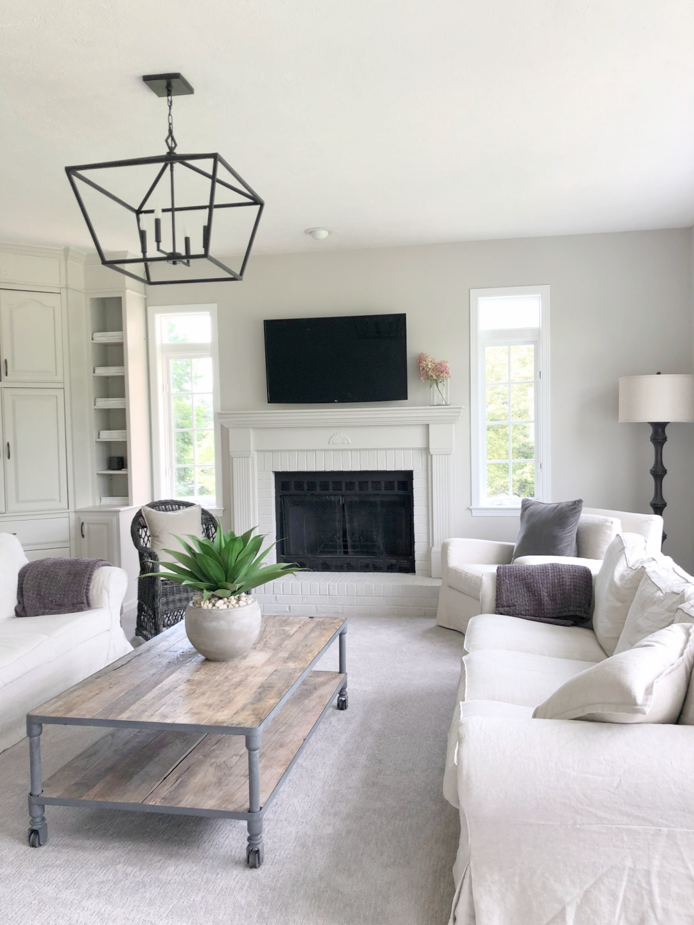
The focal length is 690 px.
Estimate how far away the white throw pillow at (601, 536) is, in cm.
405.5
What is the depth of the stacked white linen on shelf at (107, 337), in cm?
532.8
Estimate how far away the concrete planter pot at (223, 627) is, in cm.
252.0
